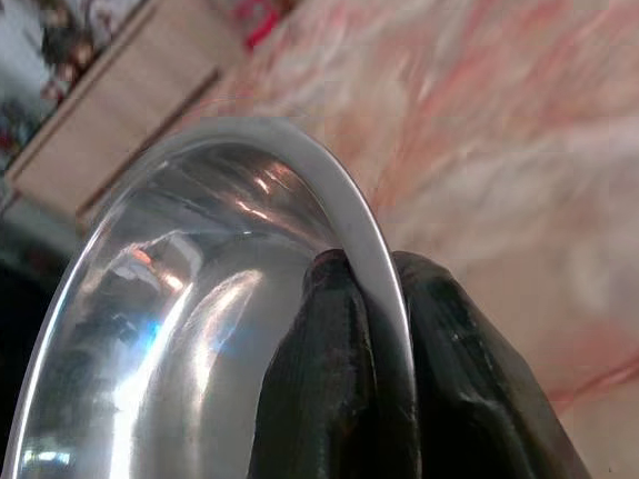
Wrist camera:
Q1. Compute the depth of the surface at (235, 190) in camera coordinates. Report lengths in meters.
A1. approximately 0.138 meters

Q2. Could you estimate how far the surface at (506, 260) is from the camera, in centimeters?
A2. approximately 17.5 centimeters

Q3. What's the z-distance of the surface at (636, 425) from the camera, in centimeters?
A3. approximately 11.5 centimeters

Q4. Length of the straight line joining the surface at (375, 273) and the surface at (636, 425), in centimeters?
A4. approximately 9.4 centimeters

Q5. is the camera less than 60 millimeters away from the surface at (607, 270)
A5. no

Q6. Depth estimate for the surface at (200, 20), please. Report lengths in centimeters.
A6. approximately 100.0 centimeters

